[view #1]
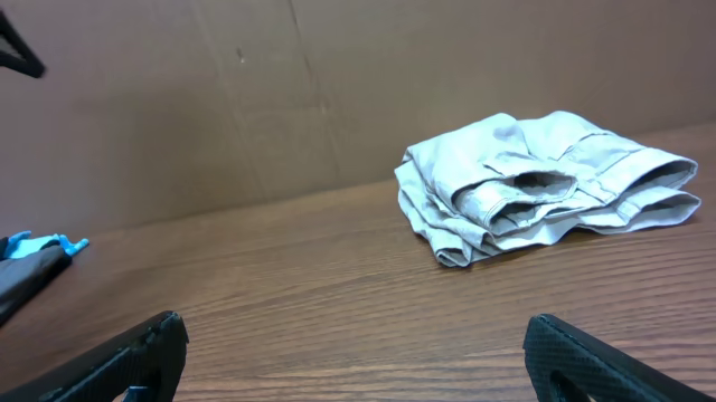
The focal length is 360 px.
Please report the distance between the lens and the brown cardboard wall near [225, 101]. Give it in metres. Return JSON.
{"result_m": 0.60}
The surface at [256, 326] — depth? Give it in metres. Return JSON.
{"result_m": 0.38}
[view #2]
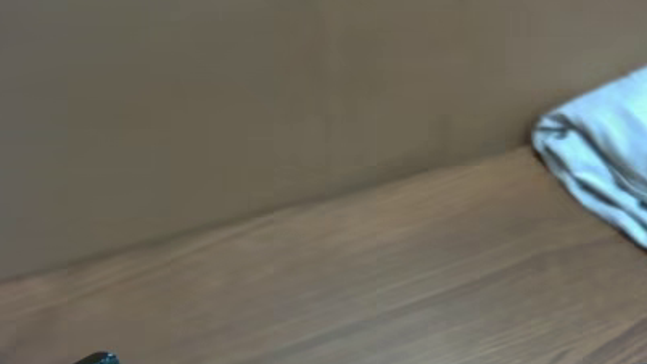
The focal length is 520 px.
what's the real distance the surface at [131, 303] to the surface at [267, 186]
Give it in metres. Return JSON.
{"result_m": 0.17}
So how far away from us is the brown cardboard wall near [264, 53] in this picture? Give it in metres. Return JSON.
{"result_m": 0.47}
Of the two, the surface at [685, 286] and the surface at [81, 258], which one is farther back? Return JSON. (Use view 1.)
{"result": "surface at [81, 258]"}
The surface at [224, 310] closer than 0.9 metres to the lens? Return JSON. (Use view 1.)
{"result": true}
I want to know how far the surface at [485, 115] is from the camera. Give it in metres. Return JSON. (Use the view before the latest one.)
{"result_m": 0.59}
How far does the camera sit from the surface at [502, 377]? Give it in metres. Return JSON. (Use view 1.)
{"result_m": 0.27}
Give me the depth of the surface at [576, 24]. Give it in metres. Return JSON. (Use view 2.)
{"result_m": 0.56}
